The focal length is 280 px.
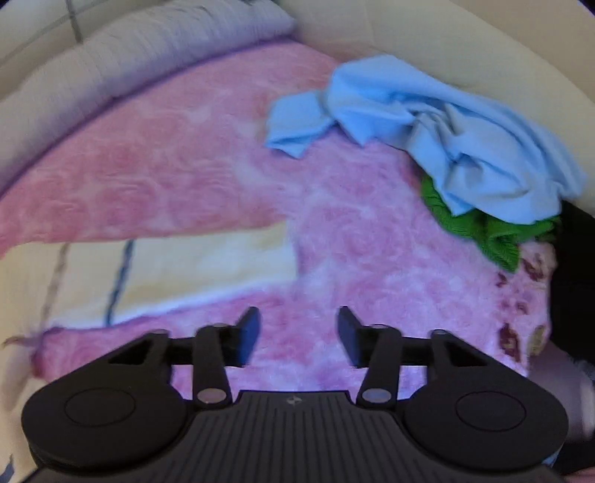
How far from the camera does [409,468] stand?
0.04 meters

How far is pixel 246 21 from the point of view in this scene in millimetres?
572

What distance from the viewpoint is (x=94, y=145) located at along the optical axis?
1.472ft

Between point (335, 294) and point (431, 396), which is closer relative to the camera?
point (431, 396)

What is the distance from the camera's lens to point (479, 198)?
0.32 metres

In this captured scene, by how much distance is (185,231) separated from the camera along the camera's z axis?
36.5cm

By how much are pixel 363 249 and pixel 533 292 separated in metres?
0.32

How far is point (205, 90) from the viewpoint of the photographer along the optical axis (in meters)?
0.53

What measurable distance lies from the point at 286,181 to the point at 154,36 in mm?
569

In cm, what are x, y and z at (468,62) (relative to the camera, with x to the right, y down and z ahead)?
(33.7, -37.1, 36.9)

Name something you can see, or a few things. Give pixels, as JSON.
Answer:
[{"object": "crumpled light blue garment", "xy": [446, 130]}]

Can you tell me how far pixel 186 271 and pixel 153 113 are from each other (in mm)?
396

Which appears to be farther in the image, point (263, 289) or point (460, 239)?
point (460, 239)

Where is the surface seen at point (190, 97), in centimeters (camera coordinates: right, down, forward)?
(-23.4, -34.2, 51.4)

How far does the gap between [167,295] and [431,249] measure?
0.37 meters

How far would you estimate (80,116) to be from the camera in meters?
0.47

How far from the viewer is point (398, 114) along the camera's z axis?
0.39 metres

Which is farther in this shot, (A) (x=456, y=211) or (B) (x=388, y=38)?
(B) (x=388, y=38)
